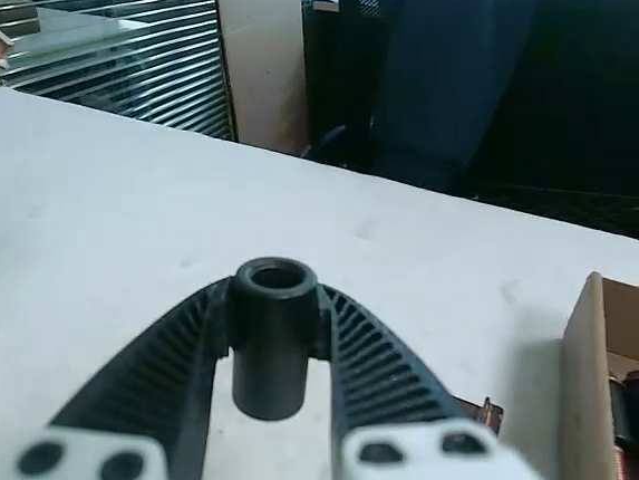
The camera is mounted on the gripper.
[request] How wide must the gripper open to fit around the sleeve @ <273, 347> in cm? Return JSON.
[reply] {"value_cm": 2.1}
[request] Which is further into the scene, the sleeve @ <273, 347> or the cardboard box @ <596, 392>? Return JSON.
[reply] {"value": "cardboard box"}
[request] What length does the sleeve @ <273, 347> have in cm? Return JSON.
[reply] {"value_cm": 4.2}
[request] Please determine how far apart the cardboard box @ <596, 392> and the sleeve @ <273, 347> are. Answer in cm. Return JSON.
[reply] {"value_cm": 16.9}
